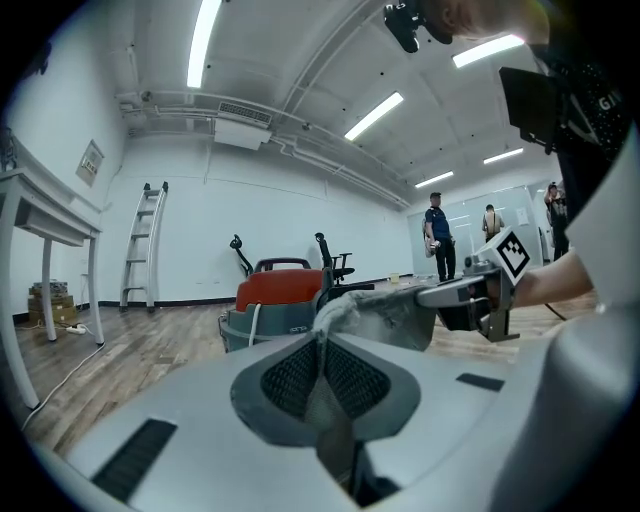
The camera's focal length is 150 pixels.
* **estimated depth of the surface at 390,198:** 4.94 m
* **estimated depth of the surface at 265,179:** 2.90 m
* **estimated depth of the surface at 287,225:** 3.10 m
